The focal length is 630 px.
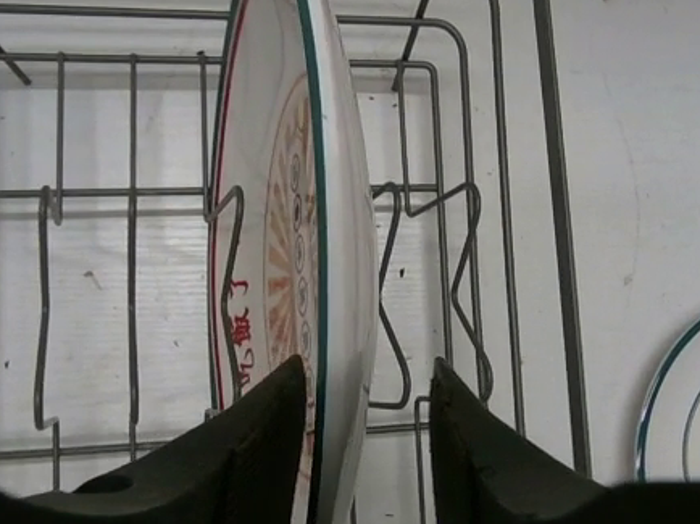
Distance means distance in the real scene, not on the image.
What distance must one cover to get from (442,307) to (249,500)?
23.3 centimetres

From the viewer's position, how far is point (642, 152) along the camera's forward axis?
13.03 inches

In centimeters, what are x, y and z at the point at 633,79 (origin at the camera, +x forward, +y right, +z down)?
(33.7, 15.3, -9.9)

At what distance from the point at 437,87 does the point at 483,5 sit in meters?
0.05

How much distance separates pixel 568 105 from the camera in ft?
1.09

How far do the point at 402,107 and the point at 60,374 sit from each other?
8.09 inches

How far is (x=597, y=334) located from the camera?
0.31 meters

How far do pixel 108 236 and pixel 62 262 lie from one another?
0.02 meters

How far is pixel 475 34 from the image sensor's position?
33.3cm

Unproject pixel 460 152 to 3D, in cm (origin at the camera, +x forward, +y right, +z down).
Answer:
(32.2, 5.6, -5.5)

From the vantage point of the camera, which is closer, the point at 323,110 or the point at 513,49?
the point at 323,110

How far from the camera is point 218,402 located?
0.28 m

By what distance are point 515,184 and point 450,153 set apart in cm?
3.7

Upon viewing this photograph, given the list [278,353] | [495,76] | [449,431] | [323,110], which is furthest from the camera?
[495,76]

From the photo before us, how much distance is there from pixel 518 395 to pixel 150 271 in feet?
0.61

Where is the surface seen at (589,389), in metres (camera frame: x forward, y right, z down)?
(0.308, 0.121, 0.064)

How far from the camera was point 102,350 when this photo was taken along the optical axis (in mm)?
292

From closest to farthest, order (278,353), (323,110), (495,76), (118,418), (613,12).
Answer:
1. (323,110)
2. (278,353)
3. (118,418)
4. (495,76)
5. (613,12)

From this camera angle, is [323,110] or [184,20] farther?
[184,20]

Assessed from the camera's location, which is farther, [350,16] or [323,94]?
[350,16]

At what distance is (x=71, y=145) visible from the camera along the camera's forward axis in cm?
30.7

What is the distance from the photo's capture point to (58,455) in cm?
28.1

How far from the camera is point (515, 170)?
0.32 m
